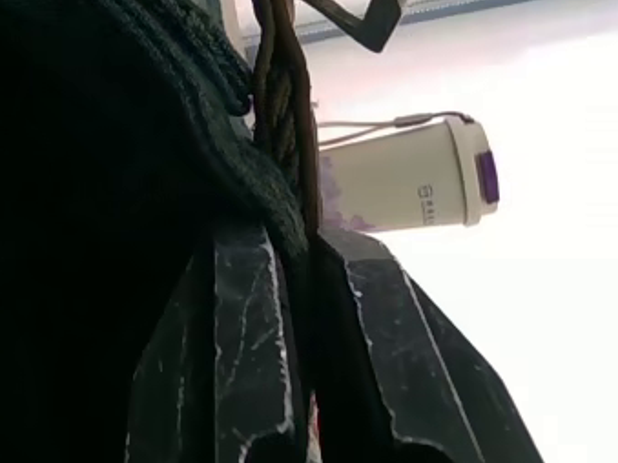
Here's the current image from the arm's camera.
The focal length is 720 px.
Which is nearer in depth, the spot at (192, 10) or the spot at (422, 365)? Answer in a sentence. It's the spot at (422, 365).
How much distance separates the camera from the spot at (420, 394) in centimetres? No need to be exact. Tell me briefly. About 7 cm from the camera.
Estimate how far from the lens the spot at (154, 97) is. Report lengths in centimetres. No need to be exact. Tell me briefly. Maybe 8 cm.
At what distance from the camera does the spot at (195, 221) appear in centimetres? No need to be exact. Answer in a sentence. It's roughly 9 cm from the lens.
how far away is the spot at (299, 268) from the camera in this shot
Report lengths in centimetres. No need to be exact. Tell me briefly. Approximately 9 cm.
